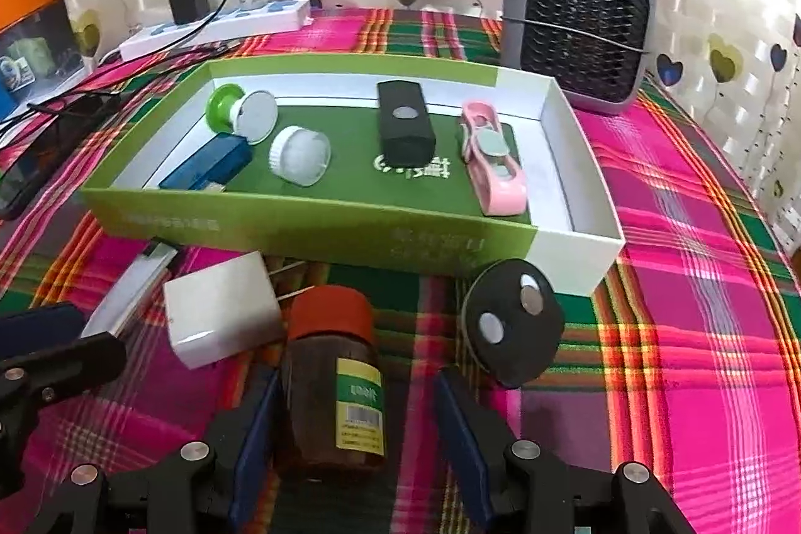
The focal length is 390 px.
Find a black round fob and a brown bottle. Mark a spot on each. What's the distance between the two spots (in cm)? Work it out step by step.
Black round fob: at (510, 317), depth ~ 11.9 cm
Brown bottle: at (328, 428), depth ~ 9.5 cm
Gap in the image plane ~ 6.3 cm
Depth gap = 11.9 - 9.5 = 2.4 cm
Distance = sqrt(gap in the image plane**2 + depth gap**2) = sqrt(6.3**2 + 2.4**2) = 6.7 cm
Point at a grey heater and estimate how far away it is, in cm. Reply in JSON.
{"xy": [577, 5], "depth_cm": 18.1}
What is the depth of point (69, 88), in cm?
38.6
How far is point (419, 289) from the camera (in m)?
0.15
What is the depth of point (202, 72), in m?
0.23
